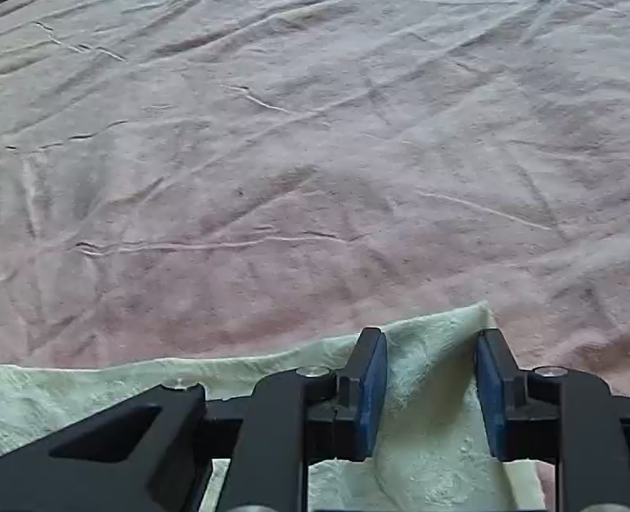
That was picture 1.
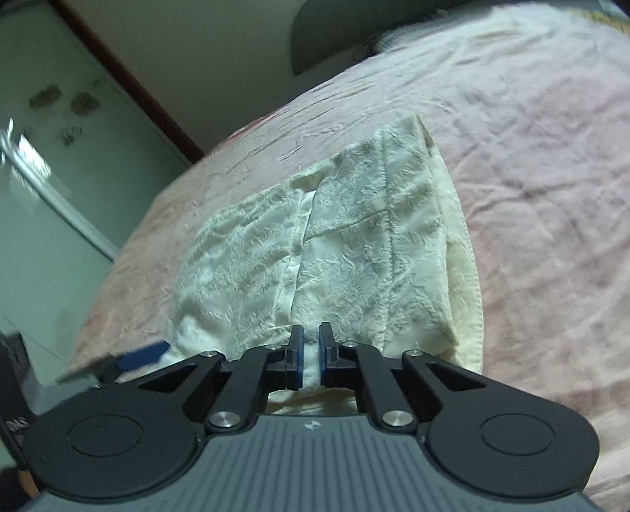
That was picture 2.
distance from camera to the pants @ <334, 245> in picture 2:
17 cm.
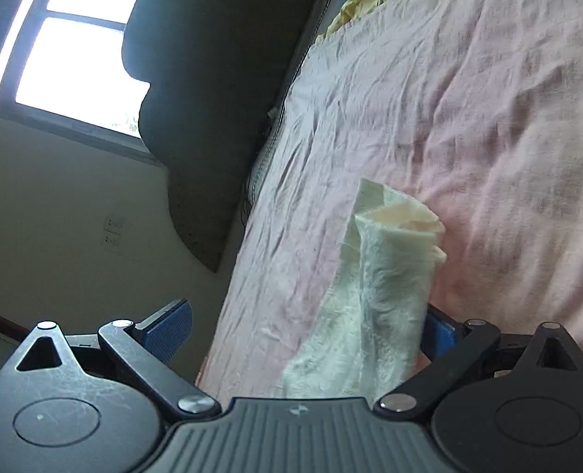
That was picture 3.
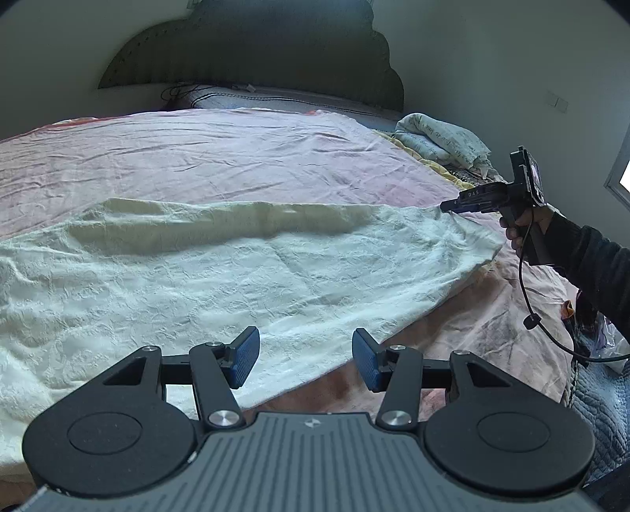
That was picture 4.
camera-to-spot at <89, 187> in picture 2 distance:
94 cm.
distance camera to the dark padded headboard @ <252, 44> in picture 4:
115 cm.
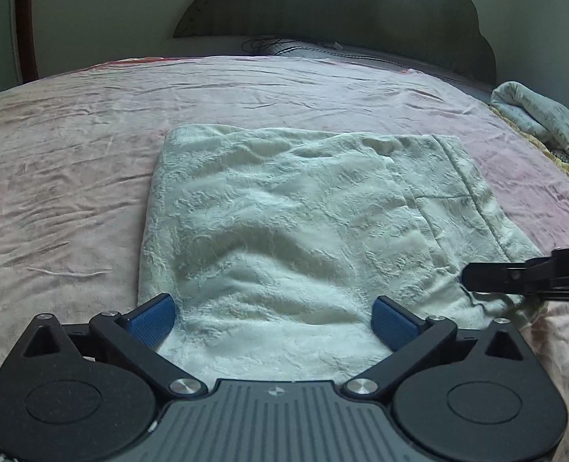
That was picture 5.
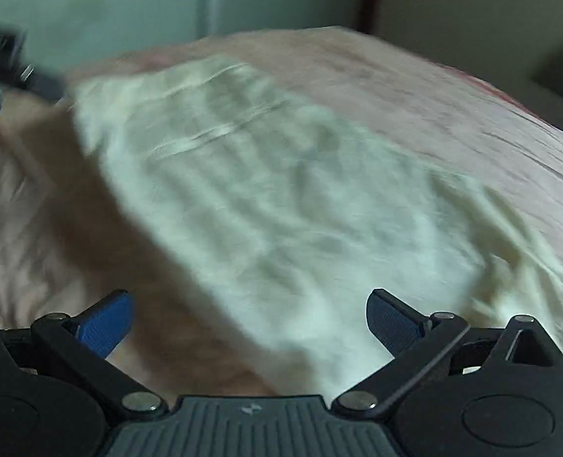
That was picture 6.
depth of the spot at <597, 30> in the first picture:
26 cm.
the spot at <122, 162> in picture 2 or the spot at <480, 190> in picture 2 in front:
The spot at <480, 190> in picture 2.
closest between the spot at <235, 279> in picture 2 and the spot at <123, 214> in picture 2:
The spot at <235, 279> in picture 2.
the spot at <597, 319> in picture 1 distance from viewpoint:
17 cm.
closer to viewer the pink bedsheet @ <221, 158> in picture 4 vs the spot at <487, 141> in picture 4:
The pink bedsheet @ <221, 158> in picture 4.
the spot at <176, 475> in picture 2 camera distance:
4 cm.
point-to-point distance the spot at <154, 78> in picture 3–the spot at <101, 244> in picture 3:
81 cm.
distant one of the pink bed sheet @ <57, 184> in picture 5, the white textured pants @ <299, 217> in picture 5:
The pink bed sheet.
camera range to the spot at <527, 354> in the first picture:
17 cm.
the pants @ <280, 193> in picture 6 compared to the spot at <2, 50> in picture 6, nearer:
The spot at <2, 50> in picture 6.
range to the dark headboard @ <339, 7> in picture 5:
115 cm.
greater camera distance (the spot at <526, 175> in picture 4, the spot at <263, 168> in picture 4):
The spot at <263, 168> in picture 4.
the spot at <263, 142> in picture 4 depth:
56 cm.
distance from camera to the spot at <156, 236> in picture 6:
19 cm.
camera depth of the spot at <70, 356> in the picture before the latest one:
6 cm.
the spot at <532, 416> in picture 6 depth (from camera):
5 cm.
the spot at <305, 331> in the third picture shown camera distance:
32 cm.
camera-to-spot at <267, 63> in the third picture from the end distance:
128 cm.
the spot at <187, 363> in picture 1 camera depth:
20 cm.
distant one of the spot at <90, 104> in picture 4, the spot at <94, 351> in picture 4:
The spot at <90, 104> in picture 4.
